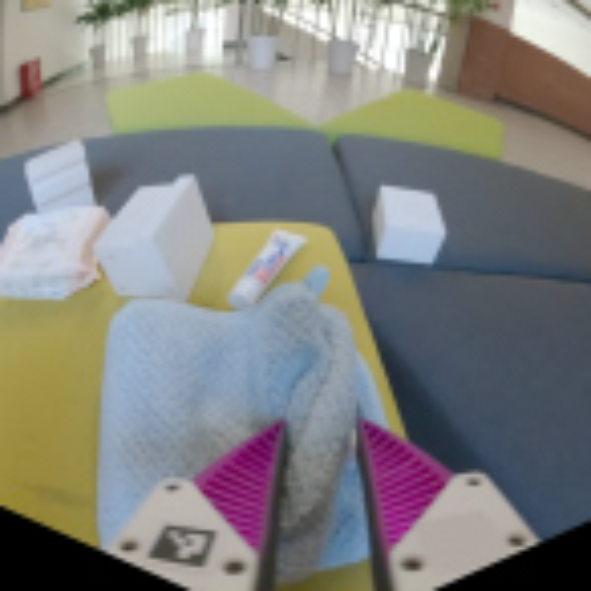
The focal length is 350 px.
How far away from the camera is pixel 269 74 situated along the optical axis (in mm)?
3065

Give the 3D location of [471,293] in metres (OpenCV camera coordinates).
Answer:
(0.231, -0.002, 0.426)

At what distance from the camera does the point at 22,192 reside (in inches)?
21.82

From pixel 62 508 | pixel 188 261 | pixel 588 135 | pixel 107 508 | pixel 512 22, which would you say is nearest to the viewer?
pixel 107 508

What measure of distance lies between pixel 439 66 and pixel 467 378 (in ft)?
15.643

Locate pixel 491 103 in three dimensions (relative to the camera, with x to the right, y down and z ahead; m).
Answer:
(2.466, -2.438, 3.483)

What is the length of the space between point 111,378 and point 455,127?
3.878ft

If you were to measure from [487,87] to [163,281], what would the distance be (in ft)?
15.374

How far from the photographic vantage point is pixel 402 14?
3.260 meters

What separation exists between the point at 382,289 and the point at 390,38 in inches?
185.87

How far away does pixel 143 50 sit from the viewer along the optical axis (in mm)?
4198

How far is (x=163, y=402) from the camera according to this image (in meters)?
0.189

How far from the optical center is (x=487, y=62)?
3114mm

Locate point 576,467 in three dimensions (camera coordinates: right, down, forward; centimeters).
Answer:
(29.7, 18.9, 24.8)

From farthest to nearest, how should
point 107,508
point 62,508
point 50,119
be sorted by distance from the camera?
point 50,119
point 62,508
point 107,508

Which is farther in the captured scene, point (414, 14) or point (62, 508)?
point (414, 14)

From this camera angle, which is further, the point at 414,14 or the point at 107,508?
the point at 414,14

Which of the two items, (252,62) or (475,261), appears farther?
(252,62)

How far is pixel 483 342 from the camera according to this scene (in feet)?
1.212

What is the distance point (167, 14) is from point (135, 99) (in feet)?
16.353

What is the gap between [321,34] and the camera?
3690mm

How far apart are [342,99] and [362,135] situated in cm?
215.4

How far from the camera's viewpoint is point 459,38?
3.067 m
